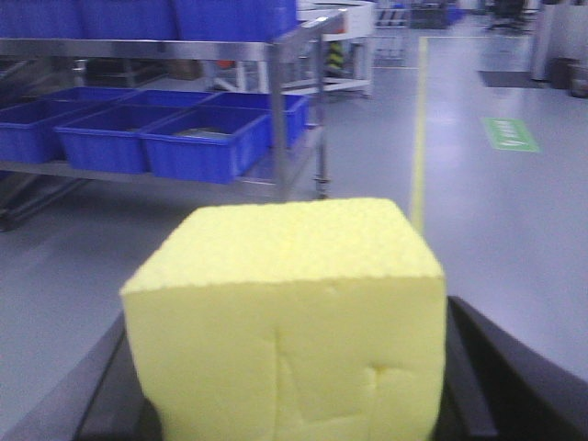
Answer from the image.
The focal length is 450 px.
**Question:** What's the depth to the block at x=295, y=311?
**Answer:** 7.6 centimetres.

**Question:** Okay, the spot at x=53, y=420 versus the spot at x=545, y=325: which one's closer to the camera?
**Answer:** The spot at x=53, y=420.

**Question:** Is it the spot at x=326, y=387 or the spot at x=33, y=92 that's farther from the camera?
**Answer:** The spot at x=33, y=92.

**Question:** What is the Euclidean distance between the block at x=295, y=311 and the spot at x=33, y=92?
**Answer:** 265.9 centimetres.

